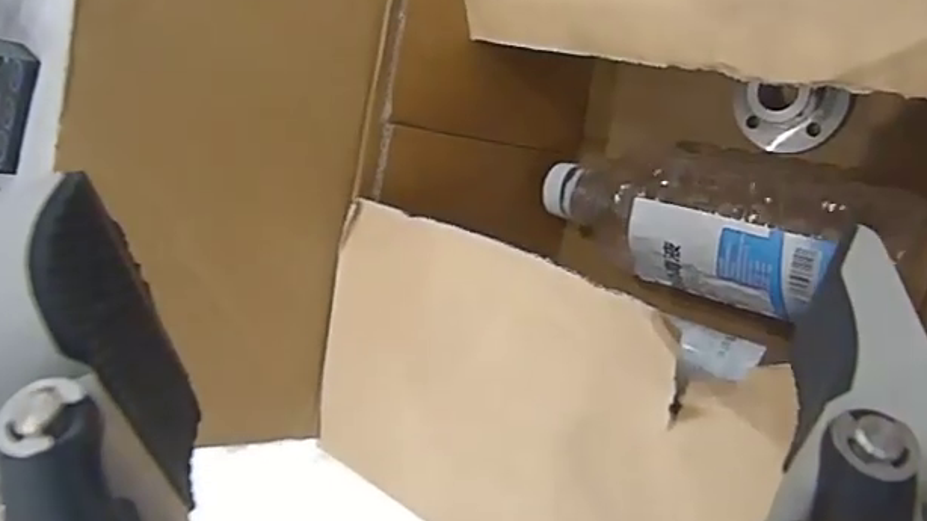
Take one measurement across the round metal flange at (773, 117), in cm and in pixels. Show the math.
Actual size ≈ 5.0 cm
Opposite edges: (734, 114), (844, 123)
Apparent size = √((844 - 734)² + (123 - 114)²) = 110 px
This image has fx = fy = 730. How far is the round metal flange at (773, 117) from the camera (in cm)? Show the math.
Depth = focal length × actual size / apparent size = 730 × 5.0 / 110 = 33.2 cm
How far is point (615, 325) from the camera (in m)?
0.233
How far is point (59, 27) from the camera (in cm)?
256.9
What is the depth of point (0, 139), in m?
2.683
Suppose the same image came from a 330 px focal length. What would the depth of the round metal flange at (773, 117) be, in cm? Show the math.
Depth = focal length × actual size / apparent size = 330 × 5.0 / 110 = 15.0 cm
